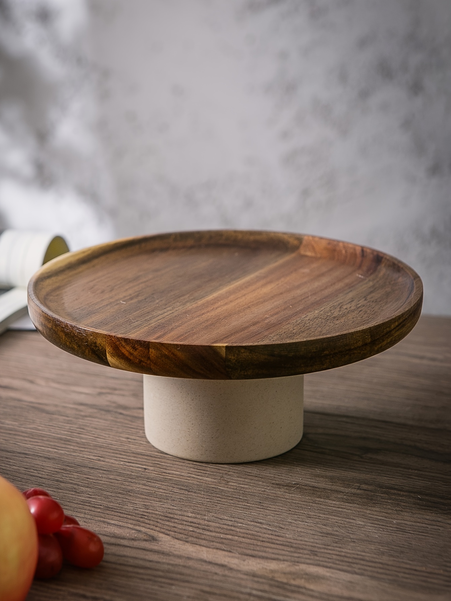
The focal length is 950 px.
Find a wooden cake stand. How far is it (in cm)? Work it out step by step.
Pixel: (223, 326)
Endpoints: (37, 326), (412, 326)
Apparent span = 412 − 37 = 375 px
Real span ≈ 25.8 cm
Depth = focal length × real span / apparent span = 950 × 25.8 / 375 = 65.4 cm
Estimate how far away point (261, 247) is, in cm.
78.8
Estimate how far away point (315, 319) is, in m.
0.613
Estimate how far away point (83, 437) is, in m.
0.707
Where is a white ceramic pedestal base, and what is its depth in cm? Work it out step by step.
Pixel: (224, 417)
Endpoints: (144, 417), (302, 417)
Apparent span = 302 − 144 = 158 px
Real span ≈ 10.9 cm
Depth = focal length × real span / apparent span = 950 × 10.9 / 158 = 65.5 cm
